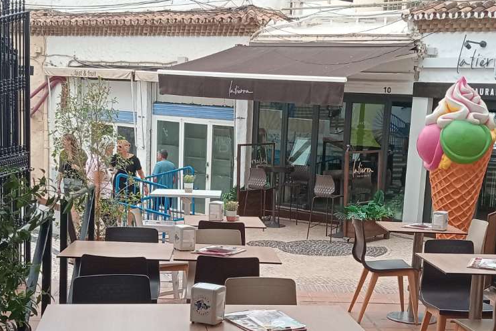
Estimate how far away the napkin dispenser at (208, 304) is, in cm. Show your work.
Opposite edges: (208, 283), (208, 325)
Physical span ≈ 16.1 cm
Span in pixels = 325 - 283 = 42 px
Focal length ≈ 810 px
Depth = focal length × physical span / span in pixels = 810 × 16.1 / 42 = 310.5 cm
